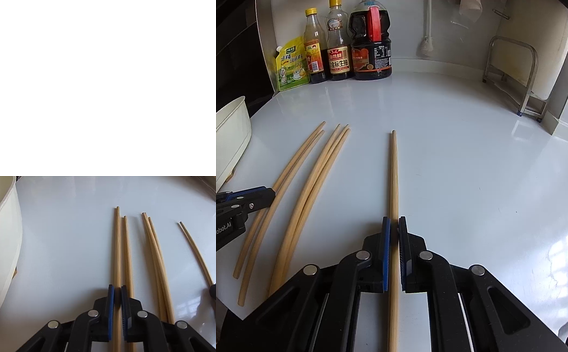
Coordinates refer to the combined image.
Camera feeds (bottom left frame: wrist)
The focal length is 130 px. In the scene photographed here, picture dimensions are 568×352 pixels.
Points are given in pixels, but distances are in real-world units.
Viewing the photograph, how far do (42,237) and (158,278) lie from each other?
0.16 metres

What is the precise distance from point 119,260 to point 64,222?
101 millimetres

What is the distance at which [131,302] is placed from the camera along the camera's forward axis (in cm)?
9.4

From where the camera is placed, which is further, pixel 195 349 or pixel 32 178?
pixel 32 178

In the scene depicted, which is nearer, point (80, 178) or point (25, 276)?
point (25, 276)

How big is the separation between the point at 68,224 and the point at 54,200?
77mm

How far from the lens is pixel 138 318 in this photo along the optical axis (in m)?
0.07

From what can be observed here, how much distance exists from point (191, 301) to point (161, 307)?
0.148ft

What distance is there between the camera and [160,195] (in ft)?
0.76

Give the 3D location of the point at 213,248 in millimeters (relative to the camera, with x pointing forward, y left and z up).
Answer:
(172, -190, 25)

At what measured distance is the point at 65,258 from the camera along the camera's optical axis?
0.15m

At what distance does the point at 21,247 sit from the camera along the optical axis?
0.495 ft

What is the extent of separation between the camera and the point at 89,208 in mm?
192

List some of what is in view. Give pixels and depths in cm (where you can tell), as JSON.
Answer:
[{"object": "paired loose chopsticks", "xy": [154, 250], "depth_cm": 15.1}, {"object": "white oval plastic tub", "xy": [2, 250]}, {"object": "glossy white desk", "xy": [67, 216], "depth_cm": 18.1}]

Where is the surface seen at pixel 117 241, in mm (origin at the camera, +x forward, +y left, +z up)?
(158, -12, 28)

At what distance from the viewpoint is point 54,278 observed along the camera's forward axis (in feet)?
0.44

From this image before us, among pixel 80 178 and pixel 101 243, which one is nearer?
pixel 101 243

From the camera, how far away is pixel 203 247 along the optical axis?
17.1 cm
